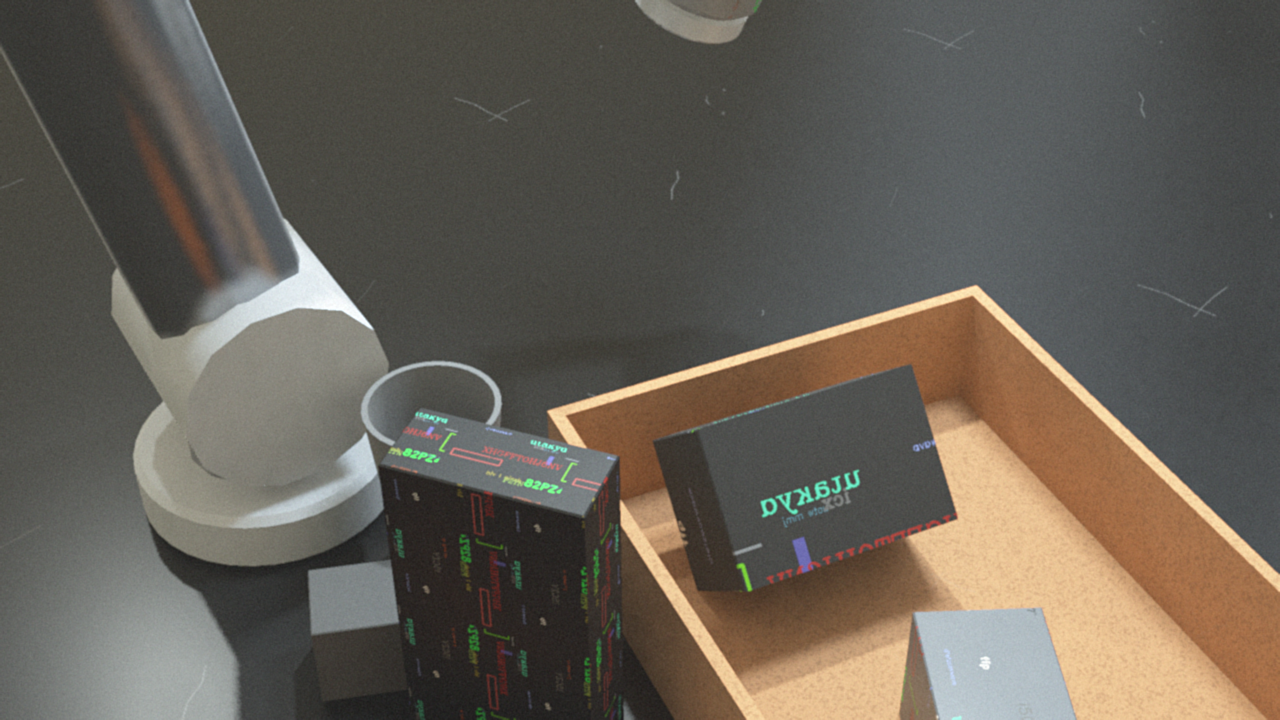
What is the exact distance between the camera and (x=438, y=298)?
1085 mm

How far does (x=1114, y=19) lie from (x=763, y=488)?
0.721 m

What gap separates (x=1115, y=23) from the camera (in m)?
1.372

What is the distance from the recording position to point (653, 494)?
938 millimetres

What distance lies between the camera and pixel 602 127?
1.249m

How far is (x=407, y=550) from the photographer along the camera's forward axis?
2.413 ft

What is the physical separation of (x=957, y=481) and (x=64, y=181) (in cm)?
65.4

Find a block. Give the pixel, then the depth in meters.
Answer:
[356, 630], 0.802 meters

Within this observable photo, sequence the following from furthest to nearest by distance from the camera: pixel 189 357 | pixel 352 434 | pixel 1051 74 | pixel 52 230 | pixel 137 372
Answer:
pixel 1051 74
pixel 52 230
pixel 137 372
pixel 352 434
pixel 189 357

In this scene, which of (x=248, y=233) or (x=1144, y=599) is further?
(x=1144, y=599)

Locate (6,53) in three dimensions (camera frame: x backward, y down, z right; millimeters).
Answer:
(-734, -131, -270)

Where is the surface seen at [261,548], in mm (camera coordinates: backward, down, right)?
(-888, 97, -195)

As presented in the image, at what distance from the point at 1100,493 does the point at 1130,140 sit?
42.2 centimetres

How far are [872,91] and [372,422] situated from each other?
1.906 feet

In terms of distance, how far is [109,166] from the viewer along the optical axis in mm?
760

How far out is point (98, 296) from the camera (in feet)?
3.570

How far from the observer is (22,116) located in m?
1.264
